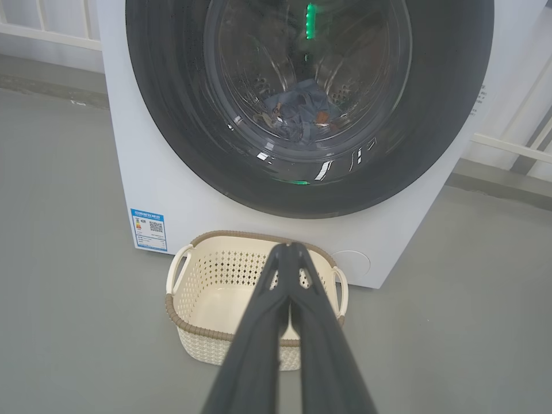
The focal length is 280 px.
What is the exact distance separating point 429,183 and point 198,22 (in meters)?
0.436

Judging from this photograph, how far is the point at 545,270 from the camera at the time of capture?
851mm

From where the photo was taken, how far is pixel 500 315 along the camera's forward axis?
2.205 ft

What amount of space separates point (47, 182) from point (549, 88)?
1.861 metres

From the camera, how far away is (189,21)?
0.367m

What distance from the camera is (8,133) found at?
36.07 inches

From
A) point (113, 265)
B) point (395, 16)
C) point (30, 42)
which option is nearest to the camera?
point (395, 16)

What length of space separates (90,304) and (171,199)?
246mm

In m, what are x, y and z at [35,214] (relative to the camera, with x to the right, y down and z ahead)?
(-0.570, 0.018, 0.694)

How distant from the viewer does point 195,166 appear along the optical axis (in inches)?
18.32

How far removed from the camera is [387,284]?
27.39 inches

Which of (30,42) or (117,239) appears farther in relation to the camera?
(30,42)

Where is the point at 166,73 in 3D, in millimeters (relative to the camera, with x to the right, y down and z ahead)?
(-149, -182, 389)

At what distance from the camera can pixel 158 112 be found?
1.364 feet

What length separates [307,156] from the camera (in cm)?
49.0

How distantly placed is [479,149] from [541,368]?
3.554 feet

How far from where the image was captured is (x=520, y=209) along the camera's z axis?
1.177 meters

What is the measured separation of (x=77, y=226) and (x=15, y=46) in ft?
3.344

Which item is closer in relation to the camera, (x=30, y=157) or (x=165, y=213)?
(x=165, y=213)

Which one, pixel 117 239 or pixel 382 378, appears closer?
pixel 382 378

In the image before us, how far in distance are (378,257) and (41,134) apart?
1097 millimetres

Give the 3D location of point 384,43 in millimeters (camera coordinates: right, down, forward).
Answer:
(159, -239, 394)

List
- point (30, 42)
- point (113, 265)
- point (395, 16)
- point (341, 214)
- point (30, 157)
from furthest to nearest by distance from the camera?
point (30, 42), point (30, 157), point (113, 265), point (341, 214), point (395, 16)
